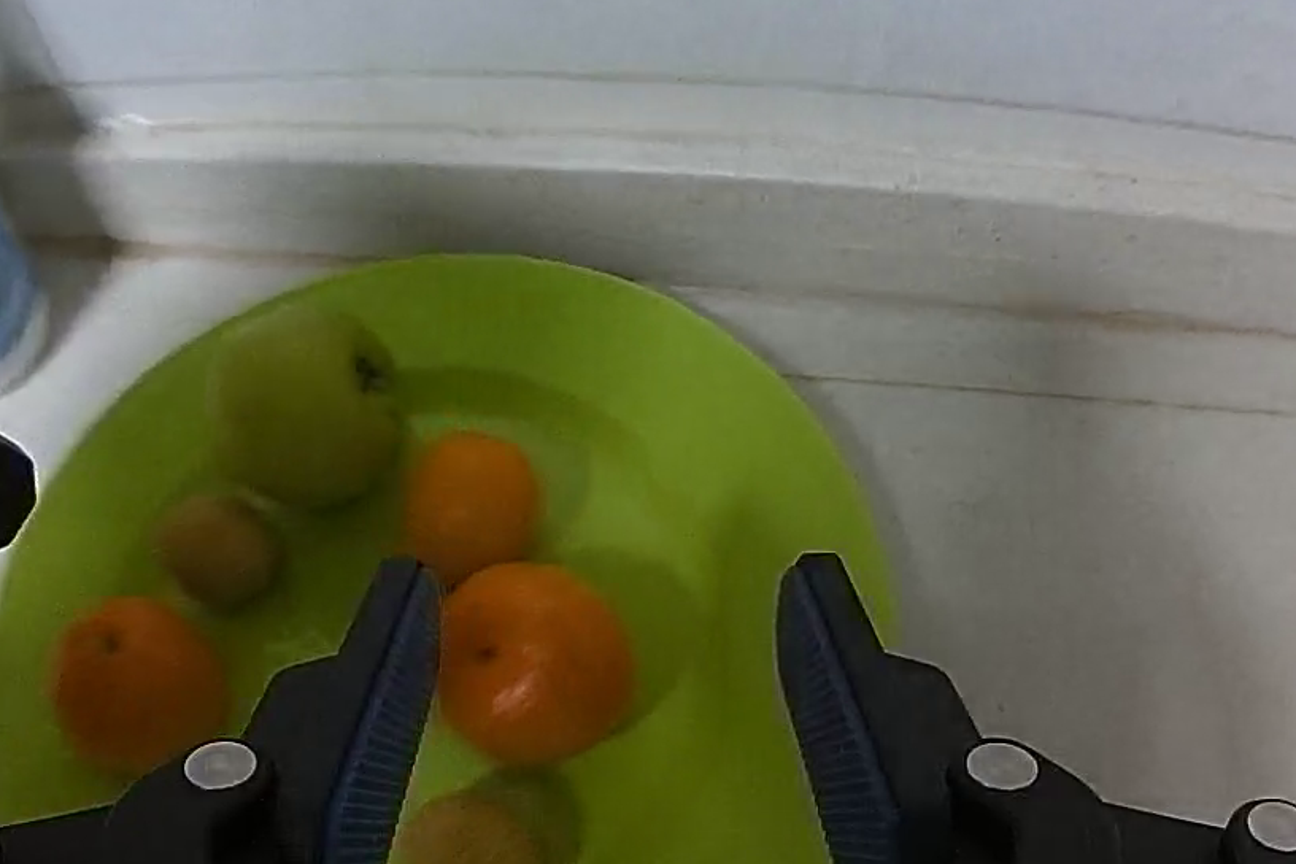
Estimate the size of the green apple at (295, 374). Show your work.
Physical span: about 5.1 cm
Endpoints: (279, 302), (327, 510)
Span in pixels = sqrt((327 - 279)^2 + (510 - 302)^2) = 213 px
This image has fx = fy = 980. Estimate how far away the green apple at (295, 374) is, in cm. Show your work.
Depth = focal length * physical span / span in pixels = 980 * 5.1 / 213 = 23.5 cm
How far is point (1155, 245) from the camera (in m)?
0.240
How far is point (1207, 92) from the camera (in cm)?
21.7
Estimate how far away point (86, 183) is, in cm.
30.5
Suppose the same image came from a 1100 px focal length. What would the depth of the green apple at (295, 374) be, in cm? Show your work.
Depth = focal length * physical span / span in pixels = 1100 * 5.1 / 213 = 26.3 cm
